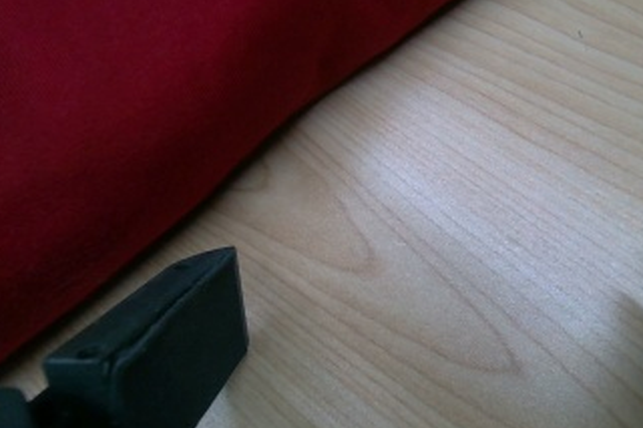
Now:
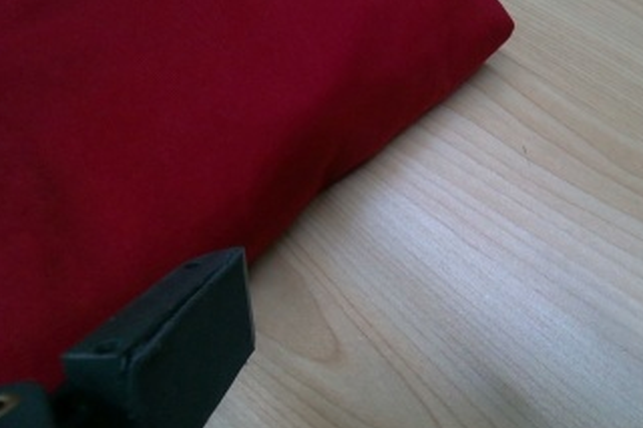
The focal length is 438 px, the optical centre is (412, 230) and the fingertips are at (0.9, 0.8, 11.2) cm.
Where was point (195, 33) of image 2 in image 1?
out of view
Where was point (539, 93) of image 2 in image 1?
out of view
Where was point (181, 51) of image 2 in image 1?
out of view
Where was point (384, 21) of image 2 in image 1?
out of view
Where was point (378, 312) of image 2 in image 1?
[419, 214]
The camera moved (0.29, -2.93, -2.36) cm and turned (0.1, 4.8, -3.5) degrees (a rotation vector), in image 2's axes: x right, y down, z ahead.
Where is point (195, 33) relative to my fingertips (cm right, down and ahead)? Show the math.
In image 1: out of view, so can't triangulate
Depth by eye ≈ 12.3 cm
Right of the camera = (x − centre x) × depth / focal length = (195 − 412) × 12.3 / 438 = -6.1 cm
Down from the camera = (y − centre y) × depth / focal length = (33 − 230) × 12.3 / 438 = -5.5 cm
From the fingertips = (right, down, depth) − fingertips = (-6.1, -5.5, 12.3) − (0.9, 0.8, 11.2) = (-7.0, -6.3, 1.1) cm
Between the fingers? no
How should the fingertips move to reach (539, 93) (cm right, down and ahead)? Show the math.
In image 1: out of view, so can't triangulate
Depth by eye ≈ 18.4 cm
Right of the camera = (x − centre x) × depth / focal length = (539 − 412) × 18.4 / 438 = 5.3 cm
Down from the camera = (y − centre y) × depth / focal length = (93 − 230) × 18.4 / 438 = -5.8 cm
From the fingertips = (right, down, depth) − fingertips = (5.3, -5.8, 18.4) − (0.9, 0.8, 11.2) = (4.4, -6.6, 7.2) cm
Between the fingers? no
